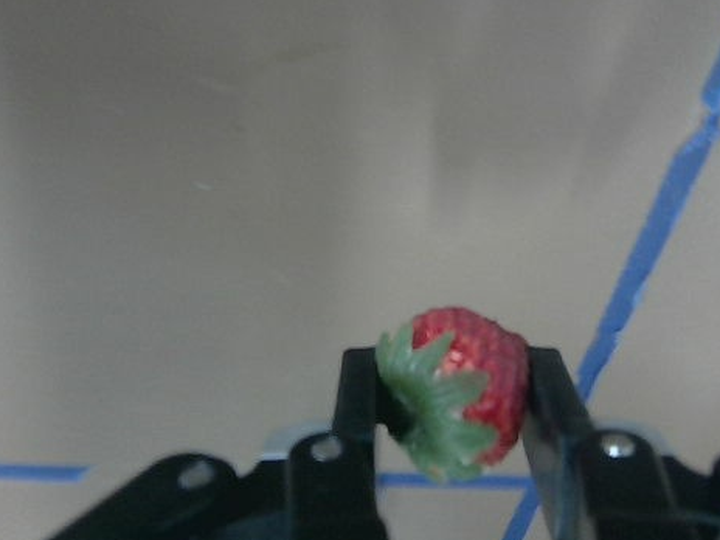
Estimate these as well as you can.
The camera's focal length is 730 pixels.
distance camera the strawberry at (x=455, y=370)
133mm
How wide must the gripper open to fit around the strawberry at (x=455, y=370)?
26mm
